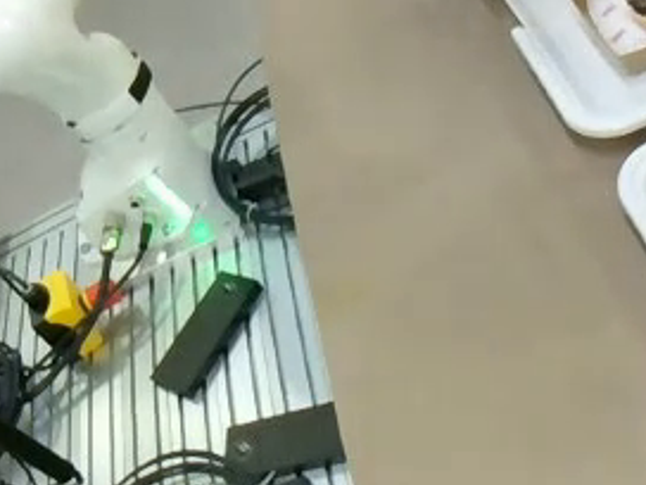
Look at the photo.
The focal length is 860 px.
Comparing the spot at (x=533, y=46) and the spot at (x=528, y=436), the smaller distance from the camera belongs to the spot at (x=528, y=436).
Of the spot at (x=642, y=284) and the spot at (x=383, y=234), the one farther from the camera is the spot at (x=383, y=234).
Comparing how far the spot at (x=48, y=414) and the spot at (x=604, y=248) are from the camera, the farther is the spot at (x=48, y=414).
